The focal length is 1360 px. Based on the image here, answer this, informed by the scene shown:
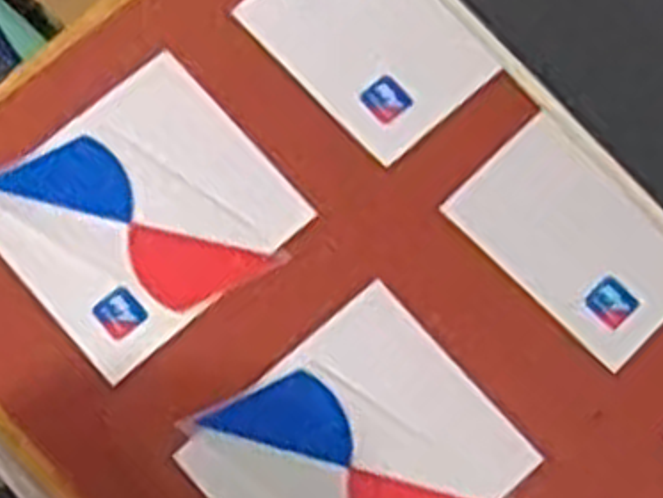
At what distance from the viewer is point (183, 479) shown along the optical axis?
48.7 cm

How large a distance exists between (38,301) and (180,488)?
0.086m

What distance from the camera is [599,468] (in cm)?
49.5

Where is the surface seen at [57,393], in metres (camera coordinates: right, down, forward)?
(-0.100, 0.053, 0.491)

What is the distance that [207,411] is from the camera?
49.4cm

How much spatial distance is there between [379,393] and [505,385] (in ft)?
0.153

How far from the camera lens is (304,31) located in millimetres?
541

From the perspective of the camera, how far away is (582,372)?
0.509 m

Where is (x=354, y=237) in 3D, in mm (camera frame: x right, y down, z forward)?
(9, -4, 514)

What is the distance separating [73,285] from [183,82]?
90mm

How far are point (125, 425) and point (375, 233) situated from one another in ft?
0.386

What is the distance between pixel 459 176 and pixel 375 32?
6.7cm

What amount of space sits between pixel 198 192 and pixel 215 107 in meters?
0.035

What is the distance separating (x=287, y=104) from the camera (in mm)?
534

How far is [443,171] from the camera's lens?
526 millimetres

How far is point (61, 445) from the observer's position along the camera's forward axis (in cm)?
48.7

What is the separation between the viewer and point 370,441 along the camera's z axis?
496mm

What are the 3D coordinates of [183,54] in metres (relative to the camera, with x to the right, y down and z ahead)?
(-0.058, -0.077, 0.536)
